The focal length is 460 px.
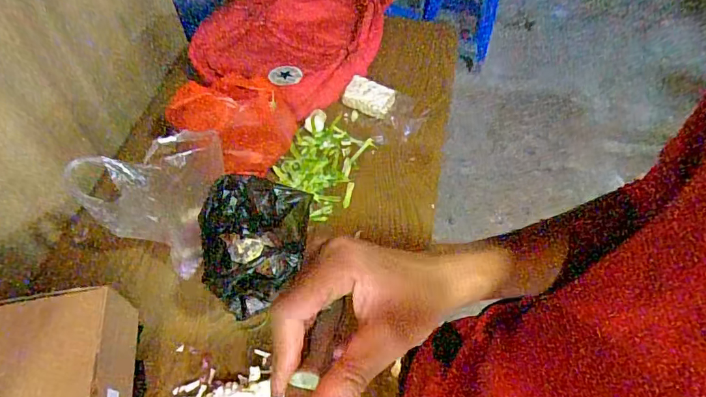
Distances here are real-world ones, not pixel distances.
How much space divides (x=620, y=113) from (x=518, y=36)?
2.129 feet

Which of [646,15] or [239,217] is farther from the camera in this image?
[646,15]

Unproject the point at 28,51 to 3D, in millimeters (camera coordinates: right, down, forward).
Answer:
(-563, -256, 797)

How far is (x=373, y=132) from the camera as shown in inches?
35.84

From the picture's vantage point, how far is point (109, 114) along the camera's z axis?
960 mm

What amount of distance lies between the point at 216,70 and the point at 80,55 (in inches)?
9.73

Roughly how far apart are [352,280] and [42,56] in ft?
2.801

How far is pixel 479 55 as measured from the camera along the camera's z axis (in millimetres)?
2098

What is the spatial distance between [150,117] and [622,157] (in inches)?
68.13

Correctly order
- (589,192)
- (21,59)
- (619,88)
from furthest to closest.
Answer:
(619,88)
(589,192)
(21,59)

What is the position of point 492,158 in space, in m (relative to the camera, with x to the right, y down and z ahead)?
(0.555, -0.159, 1.824)

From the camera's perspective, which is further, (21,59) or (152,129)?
(152,129)

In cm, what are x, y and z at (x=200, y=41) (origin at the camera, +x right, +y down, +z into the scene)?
(-31.8, -32.6, 95.6)

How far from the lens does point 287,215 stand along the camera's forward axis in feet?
2.256

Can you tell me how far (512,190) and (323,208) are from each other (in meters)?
1.137

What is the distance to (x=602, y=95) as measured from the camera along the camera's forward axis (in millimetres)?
2022

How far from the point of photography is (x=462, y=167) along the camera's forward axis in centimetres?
178.7

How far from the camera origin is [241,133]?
0.777 metres

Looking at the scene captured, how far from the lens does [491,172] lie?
5.850ft

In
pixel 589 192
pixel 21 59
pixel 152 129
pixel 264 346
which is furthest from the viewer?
pixel 589 192

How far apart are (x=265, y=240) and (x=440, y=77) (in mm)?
699

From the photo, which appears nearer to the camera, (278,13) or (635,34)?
(278,13)

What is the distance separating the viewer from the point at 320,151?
2.918 feet
